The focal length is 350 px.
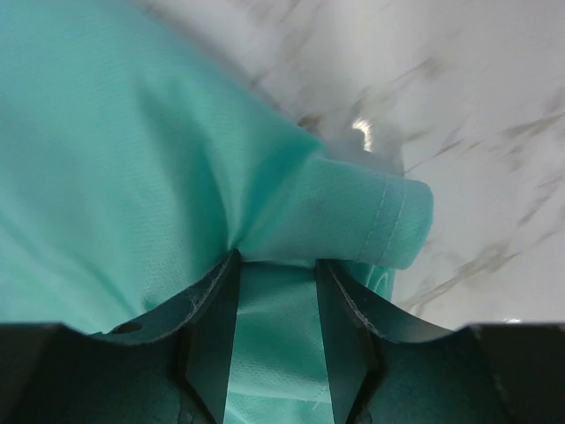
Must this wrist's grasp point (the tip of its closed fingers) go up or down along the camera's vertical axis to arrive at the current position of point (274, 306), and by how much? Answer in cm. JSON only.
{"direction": "down", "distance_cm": 1.8}

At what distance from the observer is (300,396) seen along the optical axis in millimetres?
146

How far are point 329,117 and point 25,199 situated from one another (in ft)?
0.455

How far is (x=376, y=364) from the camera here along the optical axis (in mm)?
59

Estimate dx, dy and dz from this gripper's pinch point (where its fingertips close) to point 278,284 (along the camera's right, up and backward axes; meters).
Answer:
(0.001, -0.009, 0.005)

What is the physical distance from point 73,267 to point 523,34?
0.679ft

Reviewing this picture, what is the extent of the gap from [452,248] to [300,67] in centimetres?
9.7

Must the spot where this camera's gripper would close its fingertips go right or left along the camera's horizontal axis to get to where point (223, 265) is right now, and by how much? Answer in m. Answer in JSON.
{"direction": "left", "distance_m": 0.019}

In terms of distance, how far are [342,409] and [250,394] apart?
0.078m

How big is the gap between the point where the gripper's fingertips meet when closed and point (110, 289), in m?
0.081

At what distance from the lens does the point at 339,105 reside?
0.432 ft

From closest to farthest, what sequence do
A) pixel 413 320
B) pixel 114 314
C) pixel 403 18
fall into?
pixel 413 320 → pixel 403 18 → pixel 114 314

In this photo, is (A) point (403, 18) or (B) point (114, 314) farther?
(B) point (114, 314)

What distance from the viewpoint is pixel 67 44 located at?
0.432ft

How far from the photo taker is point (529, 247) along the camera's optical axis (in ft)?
0.469

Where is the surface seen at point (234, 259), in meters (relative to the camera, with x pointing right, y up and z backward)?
(-0.018, -0.018, -0.136)

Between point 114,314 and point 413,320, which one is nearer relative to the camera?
point 413,320

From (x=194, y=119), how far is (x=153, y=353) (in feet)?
0.328

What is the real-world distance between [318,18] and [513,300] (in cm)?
14.3

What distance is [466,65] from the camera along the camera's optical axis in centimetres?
12.3

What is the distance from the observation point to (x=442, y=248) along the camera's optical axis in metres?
0.146

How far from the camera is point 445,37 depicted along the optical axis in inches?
4.77

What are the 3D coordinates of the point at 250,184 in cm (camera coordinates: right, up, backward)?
(-1.2, 1.1, -13.4)

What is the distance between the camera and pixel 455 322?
0.517ft

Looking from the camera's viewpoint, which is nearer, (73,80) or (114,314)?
(73,80)

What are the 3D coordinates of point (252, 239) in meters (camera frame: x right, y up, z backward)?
(-0.011, -0.011, -0.138)

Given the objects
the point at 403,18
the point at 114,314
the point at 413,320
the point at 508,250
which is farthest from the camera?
the point at 114,314
